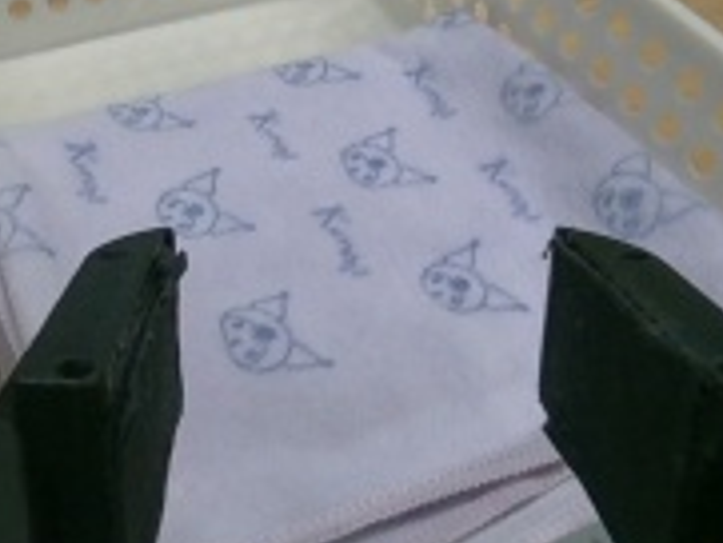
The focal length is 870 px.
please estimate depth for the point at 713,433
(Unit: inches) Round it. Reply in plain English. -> From the viewpoint of this photo, the point at 713,433 is 3 in away.
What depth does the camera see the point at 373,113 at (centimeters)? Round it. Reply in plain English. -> The point at 373,113 is at a depth of 29 cm.
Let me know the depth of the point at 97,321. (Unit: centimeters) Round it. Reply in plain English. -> In this image, the depth of the point at 97,321 is roughly 8 cm.
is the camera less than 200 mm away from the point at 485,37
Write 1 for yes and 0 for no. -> 0
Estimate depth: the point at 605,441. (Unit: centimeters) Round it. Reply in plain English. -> The range from the camera to the point at 605,441 is 9 cm.
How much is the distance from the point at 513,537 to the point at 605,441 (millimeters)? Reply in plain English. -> The real-world distance between the point at 513,537 and the point at 605,441 is approximately 128 mm.
